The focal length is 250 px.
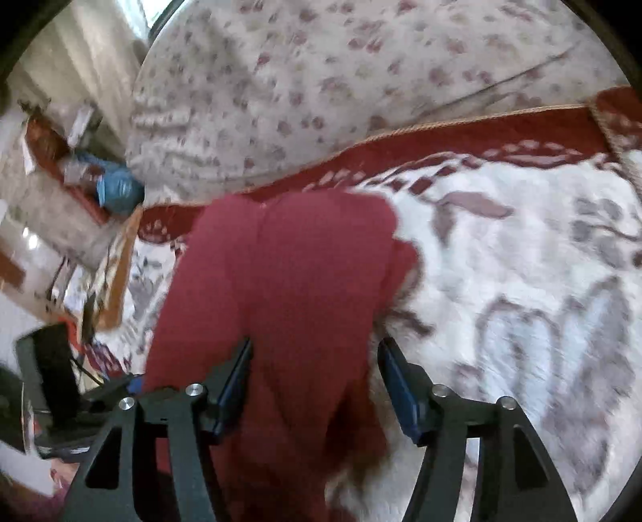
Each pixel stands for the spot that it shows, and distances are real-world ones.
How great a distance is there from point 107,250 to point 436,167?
0.906m

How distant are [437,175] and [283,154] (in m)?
0.292

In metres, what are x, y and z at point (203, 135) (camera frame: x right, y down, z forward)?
(-0.267, -0.330, 0.464)

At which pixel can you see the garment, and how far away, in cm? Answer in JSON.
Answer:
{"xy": [289, 273], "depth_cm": 13.0}

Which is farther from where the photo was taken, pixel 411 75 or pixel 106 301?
pixel 106 301

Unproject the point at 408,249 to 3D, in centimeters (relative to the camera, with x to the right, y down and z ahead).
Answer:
(5.7, -1.7, 14.6)

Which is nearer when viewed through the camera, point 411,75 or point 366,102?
point 411,75

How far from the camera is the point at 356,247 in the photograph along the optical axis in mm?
128

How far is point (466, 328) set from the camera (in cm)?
11.6

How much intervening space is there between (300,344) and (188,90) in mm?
629

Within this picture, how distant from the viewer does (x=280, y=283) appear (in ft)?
0.425

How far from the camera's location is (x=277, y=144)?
15.39 inches

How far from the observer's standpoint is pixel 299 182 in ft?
1.198

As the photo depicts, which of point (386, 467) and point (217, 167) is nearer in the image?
point (386, 467)

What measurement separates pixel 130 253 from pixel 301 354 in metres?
0.650

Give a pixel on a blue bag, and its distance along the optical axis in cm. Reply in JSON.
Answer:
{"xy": [120, 188], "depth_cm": 78.8}

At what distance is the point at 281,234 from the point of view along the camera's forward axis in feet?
0.476

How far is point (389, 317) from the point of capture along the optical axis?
0.145m

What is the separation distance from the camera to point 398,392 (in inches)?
3.30
